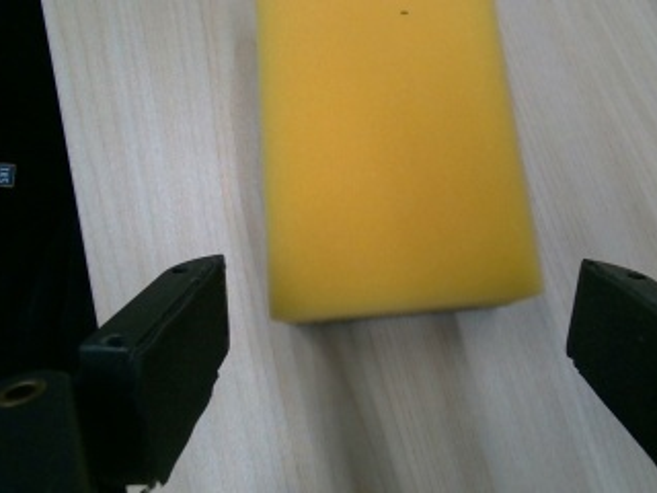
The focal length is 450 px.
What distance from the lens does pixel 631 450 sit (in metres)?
0.131

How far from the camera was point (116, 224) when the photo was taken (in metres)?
0.155

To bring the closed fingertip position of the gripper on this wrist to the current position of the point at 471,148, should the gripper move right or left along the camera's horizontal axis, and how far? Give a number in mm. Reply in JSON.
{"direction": "right", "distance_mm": 23}

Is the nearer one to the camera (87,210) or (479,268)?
(479,268)

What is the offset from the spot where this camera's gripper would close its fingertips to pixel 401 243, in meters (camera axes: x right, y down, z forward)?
(0.003, -0.007, 0.002)

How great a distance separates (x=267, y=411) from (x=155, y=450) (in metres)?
0.078

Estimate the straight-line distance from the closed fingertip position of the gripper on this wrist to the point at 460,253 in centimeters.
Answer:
1.9

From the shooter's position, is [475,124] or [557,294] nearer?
[475,124]

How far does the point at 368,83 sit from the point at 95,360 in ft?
0.312

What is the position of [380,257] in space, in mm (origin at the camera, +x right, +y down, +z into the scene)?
(13, 3, 113)

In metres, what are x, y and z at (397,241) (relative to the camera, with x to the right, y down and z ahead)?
(0.018, -0.001, 0.114)

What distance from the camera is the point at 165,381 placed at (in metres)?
0.068

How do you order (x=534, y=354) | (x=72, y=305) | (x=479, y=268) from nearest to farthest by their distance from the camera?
(x=479, y=268)
(x=534, y=354)
(x=72, y=305)

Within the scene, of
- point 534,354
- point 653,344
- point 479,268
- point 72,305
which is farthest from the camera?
point 72,305

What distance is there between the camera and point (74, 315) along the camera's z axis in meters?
0.241

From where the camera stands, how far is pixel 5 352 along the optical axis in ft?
0.776

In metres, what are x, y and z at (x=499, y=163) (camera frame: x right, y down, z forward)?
(0.045, -0.022, 0.116)

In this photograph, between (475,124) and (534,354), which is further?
(534,354)

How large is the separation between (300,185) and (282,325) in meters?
0.050

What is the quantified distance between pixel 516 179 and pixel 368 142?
1.59 inches

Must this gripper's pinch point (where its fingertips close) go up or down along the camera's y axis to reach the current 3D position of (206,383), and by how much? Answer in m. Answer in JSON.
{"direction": "down", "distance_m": 0.018}

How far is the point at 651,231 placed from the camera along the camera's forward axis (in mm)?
143

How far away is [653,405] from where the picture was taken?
0.221ft

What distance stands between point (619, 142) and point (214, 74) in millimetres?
146

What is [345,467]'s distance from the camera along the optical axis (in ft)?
0.446

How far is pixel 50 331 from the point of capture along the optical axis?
23.9 cm

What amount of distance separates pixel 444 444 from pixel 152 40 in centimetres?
17.3
